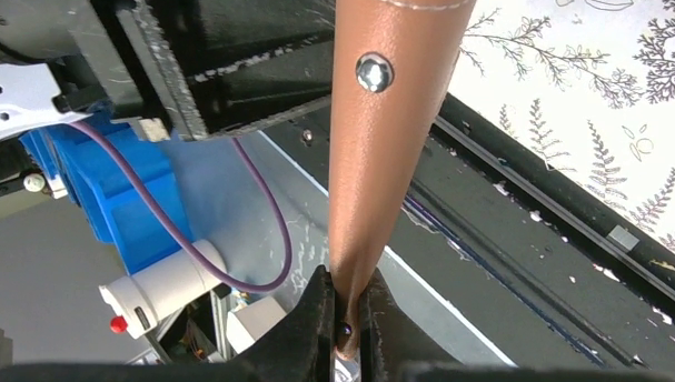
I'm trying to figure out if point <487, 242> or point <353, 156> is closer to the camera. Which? point <353, 156>
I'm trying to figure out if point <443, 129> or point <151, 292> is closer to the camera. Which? point <443, 129>
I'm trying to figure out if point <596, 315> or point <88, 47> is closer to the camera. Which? point <88, 47>
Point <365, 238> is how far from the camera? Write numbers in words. twelve centimetres
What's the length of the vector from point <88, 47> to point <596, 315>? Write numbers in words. twenty-nine centimetres
